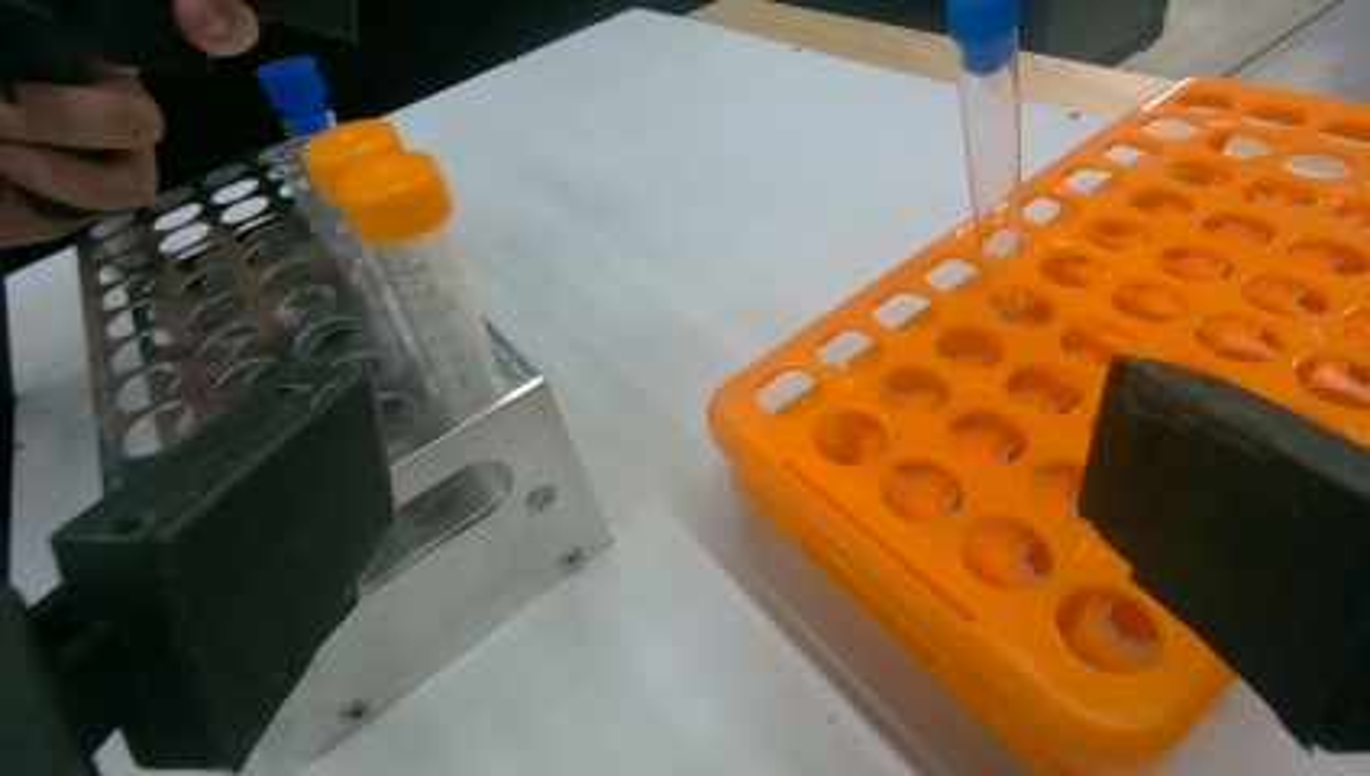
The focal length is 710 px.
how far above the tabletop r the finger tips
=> about 4.0 inches
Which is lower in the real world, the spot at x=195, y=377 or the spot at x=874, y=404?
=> the spot at x=874, y=404
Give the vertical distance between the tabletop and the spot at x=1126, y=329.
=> about 2.0 inches
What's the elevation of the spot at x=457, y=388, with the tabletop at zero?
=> about 3.0 inches
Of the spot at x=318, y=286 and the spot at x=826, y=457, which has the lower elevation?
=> the spot at x=826, y=457
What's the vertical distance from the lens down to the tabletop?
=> about 7.3 inches
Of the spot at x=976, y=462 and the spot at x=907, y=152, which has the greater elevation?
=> the spot at x=976, y=462
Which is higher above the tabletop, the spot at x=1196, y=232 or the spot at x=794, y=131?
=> the spot at x=1196, y=232
